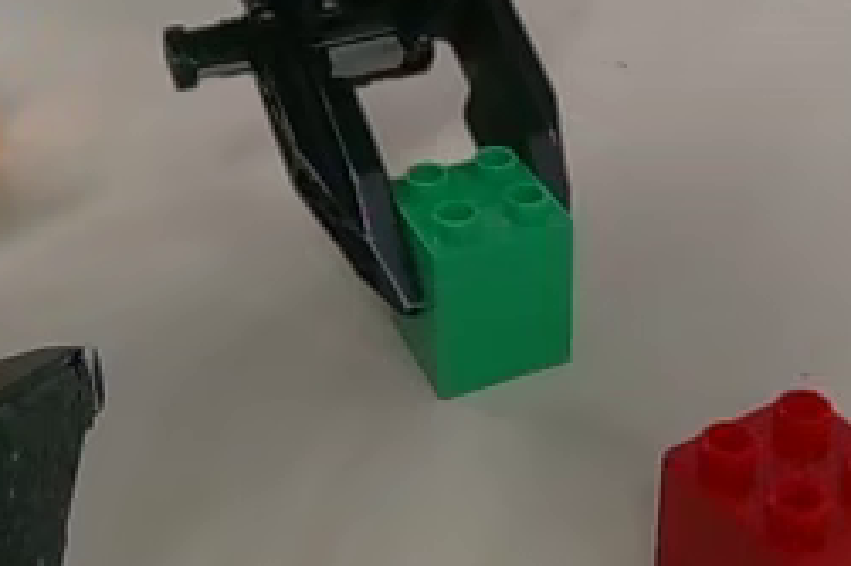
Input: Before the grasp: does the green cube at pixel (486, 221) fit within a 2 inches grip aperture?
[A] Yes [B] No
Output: A
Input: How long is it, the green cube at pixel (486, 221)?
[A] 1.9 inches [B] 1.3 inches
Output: A
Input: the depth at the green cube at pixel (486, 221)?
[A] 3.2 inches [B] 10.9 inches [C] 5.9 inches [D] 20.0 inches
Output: B
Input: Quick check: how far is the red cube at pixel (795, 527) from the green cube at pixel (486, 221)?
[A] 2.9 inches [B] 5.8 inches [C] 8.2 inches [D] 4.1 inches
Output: D
